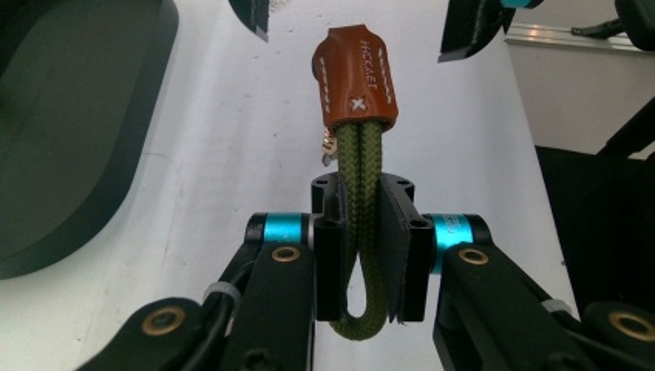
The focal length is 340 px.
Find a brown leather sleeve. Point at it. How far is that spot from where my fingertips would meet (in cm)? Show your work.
Where the fingertips would meet: pixel (356, 207), depth: about 11.4 cm
Brown leather sleeve: pixel (348, 61), depth: about 9.1 cm
Forward = object depth - fingertip depth = 9.1 - 11.4 = -2.3 cm
Right of the fingertips: about -0.4 cm
Down from the fingertips: about -4.1 cm
Distance = sqrt(forward^2 + right^2 + down^2) = sqrt((-2.3)^2 + (-0.4)^2 + (-4.1)^2) = 4.7 cm
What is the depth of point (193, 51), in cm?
29.1
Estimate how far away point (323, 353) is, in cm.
19.6
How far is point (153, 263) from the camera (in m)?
0.217
